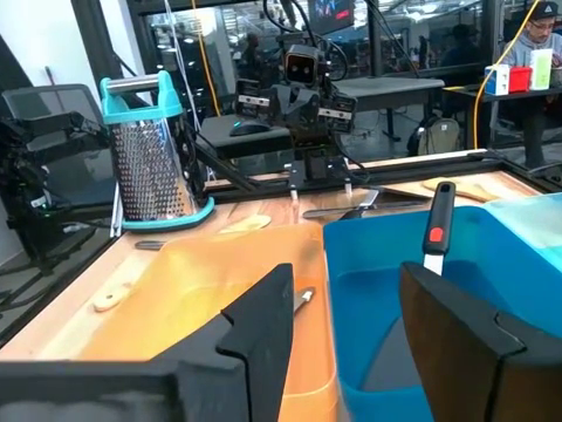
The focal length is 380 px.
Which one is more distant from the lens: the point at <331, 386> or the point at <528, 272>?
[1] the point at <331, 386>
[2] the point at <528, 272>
2
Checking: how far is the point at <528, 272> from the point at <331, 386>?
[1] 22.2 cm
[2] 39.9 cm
1
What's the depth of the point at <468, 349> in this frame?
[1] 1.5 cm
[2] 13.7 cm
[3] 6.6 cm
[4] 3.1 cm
3
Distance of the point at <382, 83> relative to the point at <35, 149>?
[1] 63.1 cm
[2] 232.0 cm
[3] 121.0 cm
3
